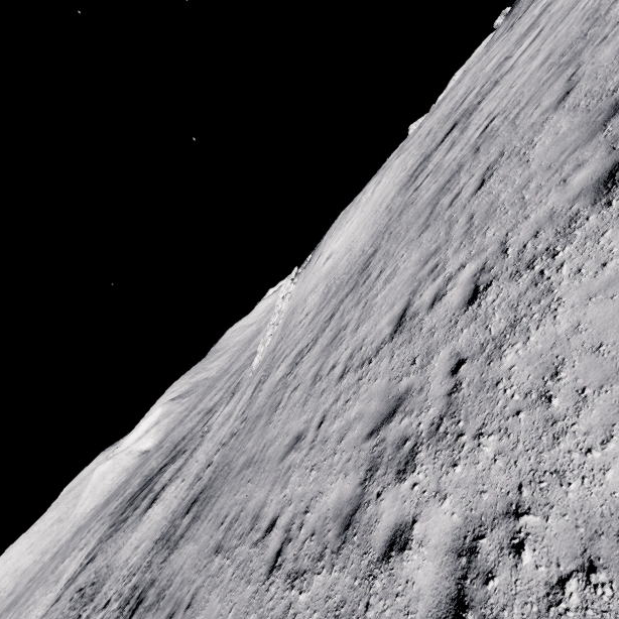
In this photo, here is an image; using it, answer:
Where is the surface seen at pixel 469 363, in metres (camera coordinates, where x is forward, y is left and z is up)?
(4.42, -2.21, -0.74)

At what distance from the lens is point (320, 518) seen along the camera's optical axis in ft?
17.8

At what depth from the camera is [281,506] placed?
6.97 meters

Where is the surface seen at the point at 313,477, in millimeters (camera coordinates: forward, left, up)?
(6502, -84, -3362)

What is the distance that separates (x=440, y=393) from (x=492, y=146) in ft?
25.5

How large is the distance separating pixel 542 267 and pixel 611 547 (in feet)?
10.5

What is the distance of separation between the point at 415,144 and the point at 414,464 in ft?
66.4

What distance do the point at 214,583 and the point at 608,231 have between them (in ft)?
33.3

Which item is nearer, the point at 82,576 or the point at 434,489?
the point at 434,489

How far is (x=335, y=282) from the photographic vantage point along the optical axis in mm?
16957

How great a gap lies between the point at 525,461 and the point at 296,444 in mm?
6216

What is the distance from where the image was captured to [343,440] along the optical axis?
20.7 ft

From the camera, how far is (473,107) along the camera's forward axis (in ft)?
47.0

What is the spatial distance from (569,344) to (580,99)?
228 inches

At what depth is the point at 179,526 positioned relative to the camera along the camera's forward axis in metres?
15.5

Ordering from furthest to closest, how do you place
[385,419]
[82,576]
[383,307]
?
[82,576]
[383,307]
[385,419]

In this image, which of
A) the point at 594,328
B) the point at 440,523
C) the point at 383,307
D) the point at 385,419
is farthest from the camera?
the point at 383,307

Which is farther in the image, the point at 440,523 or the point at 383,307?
the point at 383,307

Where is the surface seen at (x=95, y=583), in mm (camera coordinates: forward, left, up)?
(27400, 17853, -22866)

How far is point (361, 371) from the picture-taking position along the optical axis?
7.49 m

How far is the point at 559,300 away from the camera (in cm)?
370

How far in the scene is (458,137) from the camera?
13.0 metres

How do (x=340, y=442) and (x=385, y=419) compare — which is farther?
(x=340, y=442)
